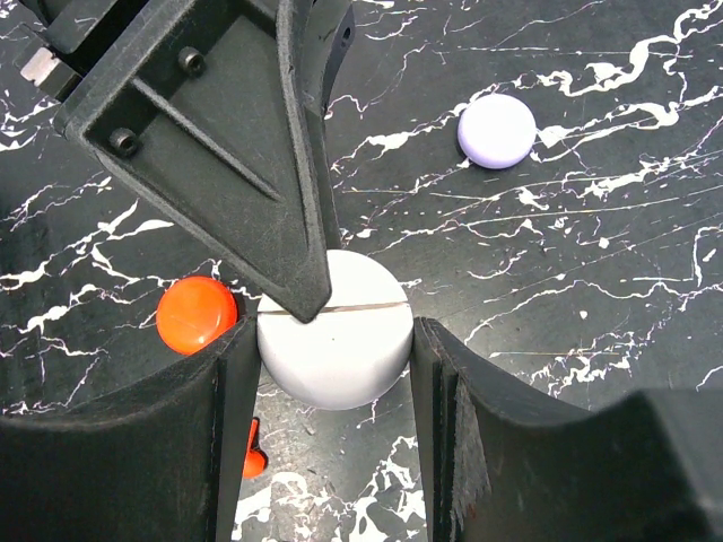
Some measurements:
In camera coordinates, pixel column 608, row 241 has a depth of 28 centimetres.
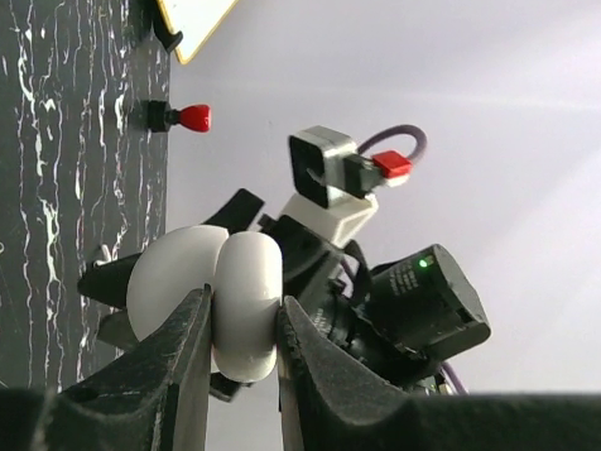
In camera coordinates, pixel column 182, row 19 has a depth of 61 centimetres.
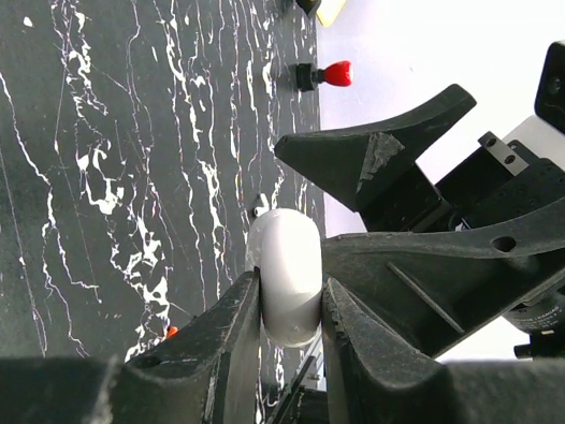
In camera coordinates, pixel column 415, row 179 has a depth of 26 centimetres.
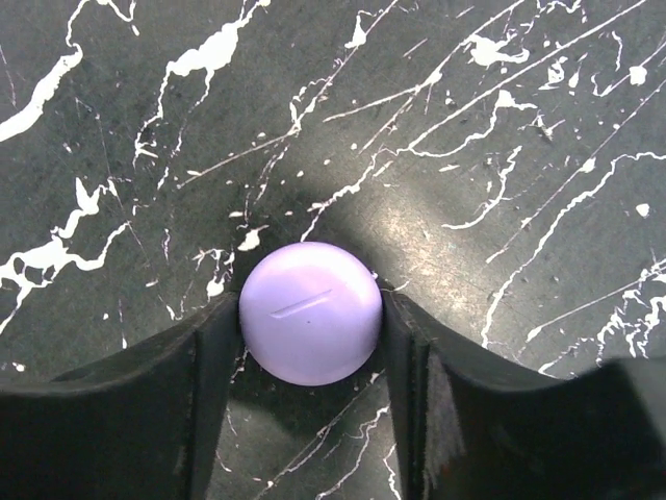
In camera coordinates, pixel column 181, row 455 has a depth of 9 centimetres.
